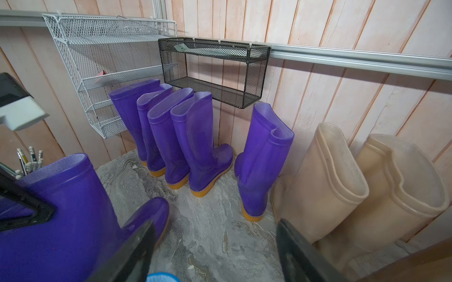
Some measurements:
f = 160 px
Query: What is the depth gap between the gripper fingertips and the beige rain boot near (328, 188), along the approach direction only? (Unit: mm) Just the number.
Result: 114
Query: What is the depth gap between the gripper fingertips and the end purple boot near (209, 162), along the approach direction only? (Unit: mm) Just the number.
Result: 331
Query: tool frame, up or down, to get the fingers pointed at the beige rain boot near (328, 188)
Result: down
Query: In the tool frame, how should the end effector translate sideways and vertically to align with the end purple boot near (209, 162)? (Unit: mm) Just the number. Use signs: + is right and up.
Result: [-25, -179]
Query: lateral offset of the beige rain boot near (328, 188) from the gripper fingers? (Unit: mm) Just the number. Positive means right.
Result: 161
